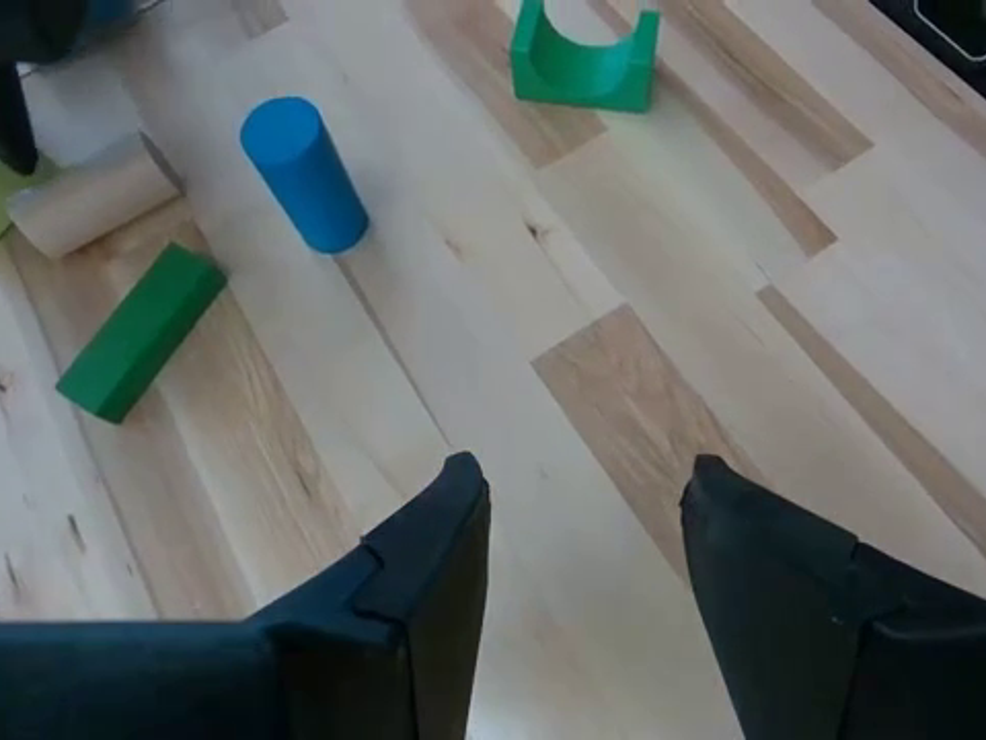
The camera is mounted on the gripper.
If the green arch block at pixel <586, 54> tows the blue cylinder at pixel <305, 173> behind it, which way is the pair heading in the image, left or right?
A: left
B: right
B
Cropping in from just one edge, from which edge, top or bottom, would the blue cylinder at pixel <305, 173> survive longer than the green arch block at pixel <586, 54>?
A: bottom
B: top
B
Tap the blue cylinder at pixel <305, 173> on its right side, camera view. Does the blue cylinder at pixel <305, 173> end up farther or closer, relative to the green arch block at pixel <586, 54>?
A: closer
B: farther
B
